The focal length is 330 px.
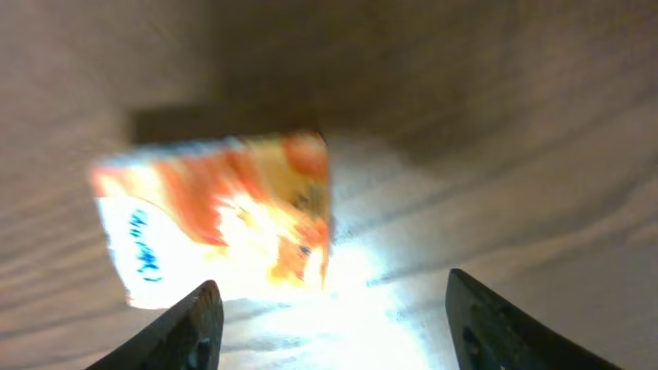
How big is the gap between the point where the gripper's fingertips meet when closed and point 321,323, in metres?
0.059

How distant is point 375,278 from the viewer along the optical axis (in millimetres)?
142

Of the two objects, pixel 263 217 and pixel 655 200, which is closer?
pixel 263 217

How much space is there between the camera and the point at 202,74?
0.117m

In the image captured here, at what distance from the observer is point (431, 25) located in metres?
0.114

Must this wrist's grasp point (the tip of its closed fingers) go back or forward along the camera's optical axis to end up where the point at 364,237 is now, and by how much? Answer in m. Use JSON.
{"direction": "forward", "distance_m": 0.041}

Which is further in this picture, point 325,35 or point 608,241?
point 608,241

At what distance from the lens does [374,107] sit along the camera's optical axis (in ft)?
0.399

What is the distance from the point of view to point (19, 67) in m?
0.115

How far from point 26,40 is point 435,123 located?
0.146 meters

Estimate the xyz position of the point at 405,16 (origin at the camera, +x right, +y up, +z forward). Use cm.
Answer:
(2.7, 5.7, 11.3)

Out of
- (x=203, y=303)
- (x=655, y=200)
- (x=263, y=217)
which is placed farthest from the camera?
(x=655, y=200)

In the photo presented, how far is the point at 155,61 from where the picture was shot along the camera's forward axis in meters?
0.116

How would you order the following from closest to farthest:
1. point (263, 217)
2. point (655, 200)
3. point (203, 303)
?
1. point (203, 303)
2. point (263, 217)
3. point (655, 200)

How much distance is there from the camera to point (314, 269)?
12.3 cm

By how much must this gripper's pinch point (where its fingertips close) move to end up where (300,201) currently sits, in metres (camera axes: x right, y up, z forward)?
(-0.008, 0.029, 0.019)

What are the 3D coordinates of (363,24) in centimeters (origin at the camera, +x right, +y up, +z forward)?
(1.3, 5.4, 11.3)

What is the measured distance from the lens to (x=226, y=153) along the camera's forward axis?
0.349 feet

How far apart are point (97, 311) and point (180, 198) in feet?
0.266

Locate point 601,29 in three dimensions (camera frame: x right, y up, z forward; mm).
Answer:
(96, 54, 115)

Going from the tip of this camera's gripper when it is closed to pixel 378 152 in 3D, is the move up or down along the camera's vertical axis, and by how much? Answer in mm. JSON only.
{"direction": "up", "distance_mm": 47}

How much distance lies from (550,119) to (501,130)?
19 mm

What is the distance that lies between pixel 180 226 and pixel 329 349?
89 mm

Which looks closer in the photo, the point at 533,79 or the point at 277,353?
the point at 533,79

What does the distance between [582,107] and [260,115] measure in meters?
0.119

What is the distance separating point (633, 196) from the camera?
133mm

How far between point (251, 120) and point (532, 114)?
104mm
